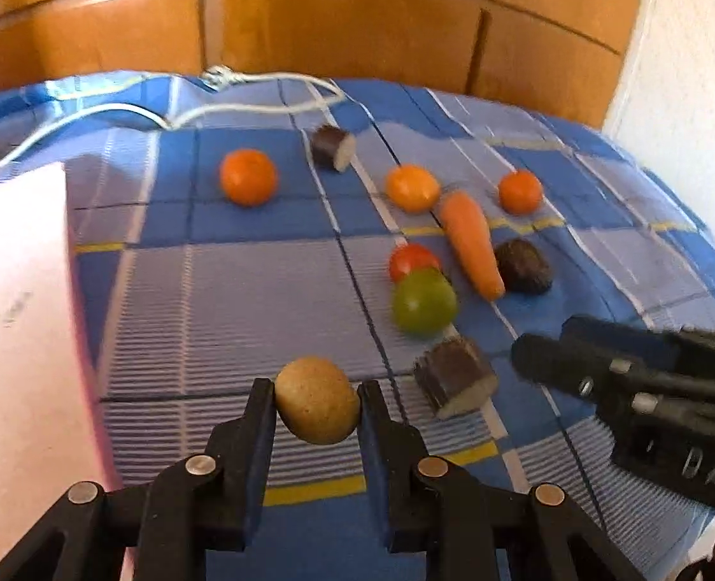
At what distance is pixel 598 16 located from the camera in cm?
47.4

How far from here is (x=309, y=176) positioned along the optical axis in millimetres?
297

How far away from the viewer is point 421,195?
27.3cm

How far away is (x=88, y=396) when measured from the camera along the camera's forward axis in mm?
109

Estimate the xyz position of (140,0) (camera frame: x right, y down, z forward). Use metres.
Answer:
(-0.246, -0.349, 0.315)

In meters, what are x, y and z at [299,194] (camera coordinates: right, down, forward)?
(-0.041, -0.070, 0.277)

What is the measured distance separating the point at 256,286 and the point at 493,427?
5.53 inches

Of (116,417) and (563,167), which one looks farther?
(563,167)

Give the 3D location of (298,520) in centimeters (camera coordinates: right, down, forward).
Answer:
(-2.0, 8.4, 12.5)

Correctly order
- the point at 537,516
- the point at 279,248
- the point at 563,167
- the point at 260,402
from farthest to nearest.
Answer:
the point at 563,167, the point at 279,248, the point at 260,402, the point at 537,516

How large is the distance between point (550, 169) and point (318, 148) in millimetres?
276

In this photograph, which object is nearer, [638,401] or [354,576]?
[638,401]

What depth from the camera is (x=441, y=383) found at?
0.156m

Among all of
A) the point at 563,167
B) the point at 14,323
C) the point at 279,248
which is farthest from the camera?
the point at 563,167

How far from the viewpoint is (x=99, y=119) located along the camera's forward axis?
1.061 feet

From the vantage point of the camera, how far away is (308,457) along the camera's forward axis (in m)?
0.144

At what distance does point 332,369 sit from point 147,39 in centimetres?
47.6

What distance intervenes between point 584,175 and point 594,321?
0.344 m

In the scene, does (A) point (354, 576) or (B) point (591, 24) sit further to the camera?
(B) point (591, 24)

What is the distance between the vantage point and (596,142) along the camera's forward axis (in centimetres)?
53.5

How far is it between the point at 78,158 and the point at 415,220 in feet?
0.924

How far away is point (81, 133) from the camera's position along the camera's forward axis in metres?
0.285

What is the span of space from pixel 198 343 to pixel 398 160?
242mm
